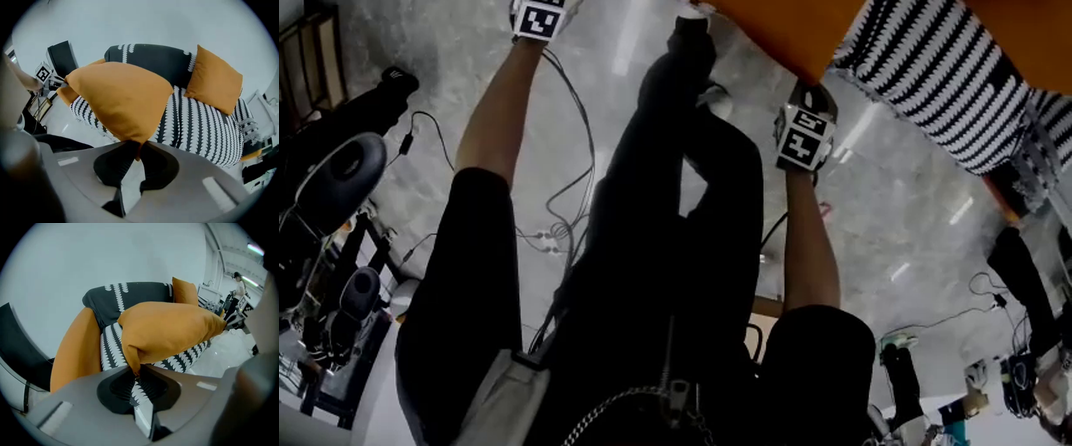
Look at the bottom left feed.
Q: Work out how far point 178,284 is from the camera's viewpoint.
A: 49.6 cm
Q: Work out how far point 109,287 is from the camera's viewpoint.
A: 36.6 cm
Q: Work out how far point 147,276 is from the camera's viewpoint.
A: 57.3 cm
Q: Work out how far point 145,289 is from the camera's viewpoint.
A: 48.0 cm
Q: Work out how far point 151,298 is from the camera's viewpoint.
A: 52.9 cm
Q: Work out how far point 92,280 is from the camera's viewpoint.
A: 36.6 cm
